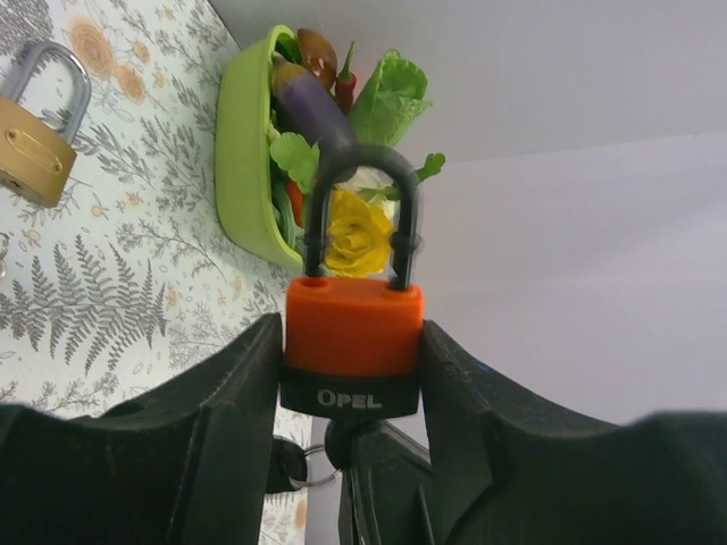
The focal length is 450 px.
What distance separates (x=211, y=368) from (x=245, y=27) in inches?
22.66

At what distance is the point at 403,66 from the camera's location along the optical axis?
20.91 inches

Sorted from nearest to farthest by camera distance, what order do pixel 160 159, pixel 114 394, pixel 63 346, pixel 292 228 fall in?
pixel 63 346 → pixel 114 394 → pixel 160 159 → pixel 292 228

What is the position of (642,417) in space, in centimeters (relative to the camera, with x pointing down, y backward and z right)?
(19.8, -61.9, 40.5)

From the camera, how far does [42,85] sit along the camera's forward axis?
0.302 meters

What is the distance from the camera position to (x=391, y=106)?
0.530 metres

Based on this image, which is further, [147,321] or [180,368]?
[180,368]

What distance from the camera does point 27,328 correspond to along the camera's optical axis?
0.282m

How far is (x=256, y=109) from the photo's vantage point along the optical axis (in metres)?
0.452

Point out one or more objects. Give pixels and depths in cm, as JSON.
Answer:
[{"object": "orange padlock", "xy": [352, 326], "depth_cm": 12.9}]

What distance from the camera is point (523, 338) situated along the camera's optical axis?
69.6 centimetres

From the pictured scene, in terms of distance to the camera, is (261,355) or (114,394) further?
(114,394)

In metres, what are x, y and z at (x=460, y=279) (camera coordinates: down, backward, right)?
(0.006, -0.752, 0.179)

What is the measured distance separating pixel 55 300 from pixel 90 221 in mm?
66

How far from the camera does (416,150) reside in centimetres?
78.8

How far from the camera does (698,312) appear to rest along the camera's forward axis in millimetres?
639

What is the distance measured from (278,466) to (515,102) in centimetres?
66.5

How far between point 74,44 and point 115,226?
0.137 m
